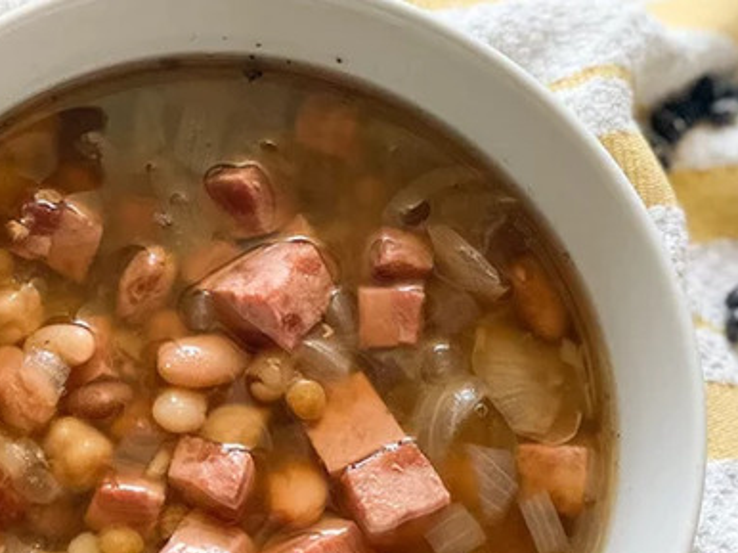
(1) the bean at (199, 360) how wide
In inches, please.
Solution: around 0.3 in
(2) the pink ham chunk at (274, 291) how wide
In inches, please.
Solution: around 0.8 in
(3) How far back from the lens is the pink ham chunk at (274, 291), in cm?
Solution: around 37.1 cm
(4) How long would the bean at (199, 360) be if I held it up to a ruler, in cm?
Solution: around 1.4 cm
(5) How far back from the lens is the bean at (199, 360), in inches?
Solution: around 14.7 in
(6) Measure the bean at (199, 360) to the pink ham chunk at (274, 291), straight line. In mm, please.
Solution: around 16 mm
